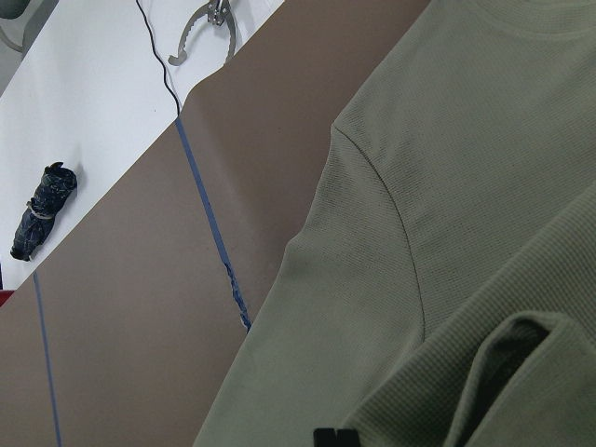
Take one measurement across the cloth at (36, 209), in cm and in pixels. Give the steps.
Actual size ≈ 5.9 cm
Endpoints: (27, 204), (54, 218)
Size in the image = √((54 − 27)² + (218 − 204)²) = 30 px
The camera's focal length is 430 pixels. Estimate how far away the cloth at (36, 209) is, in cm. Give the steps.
Depth = focal length × actual size ÷ size in the image = 430 × 5.9 ÷ 30 = 84.6 cm
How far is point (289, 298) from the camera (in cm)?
39.1
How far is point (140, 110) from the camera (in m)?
0.77
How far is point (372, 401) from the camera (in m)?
0.18
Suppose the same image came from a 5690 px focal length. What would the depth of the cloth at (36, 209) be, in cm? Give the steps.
Depth = focal length × actual size ÷ size in the image = 5690 × 5.9 ÷ 30 = 1119.0 cm
